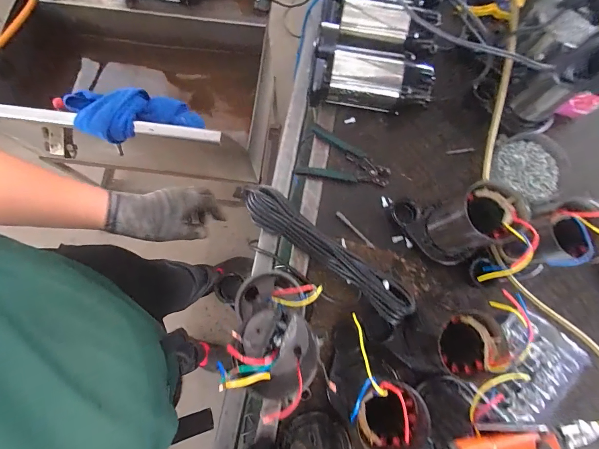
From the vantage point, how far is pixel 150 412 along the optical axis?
0.320 meters

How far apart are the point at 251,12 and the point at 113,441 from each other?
970mm

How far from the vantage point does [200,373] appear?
1.237 m

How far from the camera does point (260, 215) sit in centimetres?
59.7

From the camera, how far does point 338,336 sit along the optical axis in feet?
1.862

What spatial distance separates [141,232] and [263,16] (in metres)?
0.728

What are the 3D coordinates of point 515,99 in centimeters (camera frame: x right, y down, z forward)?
(42.9, -24.9, 63.3)

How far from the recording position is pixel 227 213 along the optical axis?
1.429 metres

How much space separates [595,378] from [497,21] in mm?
739

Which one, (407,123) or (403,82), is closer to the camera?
(403,82)

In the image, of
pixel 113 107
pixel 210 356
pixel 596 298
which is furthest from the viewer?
pixel 210 356

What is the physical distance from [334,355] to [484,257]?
31.7 cm

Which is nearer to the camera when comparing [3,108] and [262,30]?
[3,108]

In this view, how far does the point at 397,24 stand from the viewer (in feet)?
2.084

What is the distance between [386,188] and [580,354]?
428mm

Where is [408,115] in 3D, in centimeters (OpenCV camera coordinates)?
(22.8, -23.0, 66.8)

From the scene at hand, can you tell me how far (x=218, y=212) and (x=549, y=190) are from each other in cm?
62.7

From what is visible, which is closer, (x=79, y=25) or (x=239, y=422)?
(x=239, y=422)

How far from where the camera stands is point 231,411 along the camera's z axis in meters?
0.555

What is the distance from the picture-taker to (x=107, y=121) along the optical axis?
53.9 centimetres

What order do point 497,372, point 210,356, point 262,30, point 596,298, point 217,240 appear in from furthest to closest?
point 217,240 > point 210,356 > point 262,30 > point 596,298 > point 497,372

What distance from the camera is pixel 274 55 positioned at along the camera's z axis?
1.673 metres

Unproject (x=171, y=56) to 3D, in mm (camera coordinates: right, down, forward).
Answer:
(-412, -543, 1028)
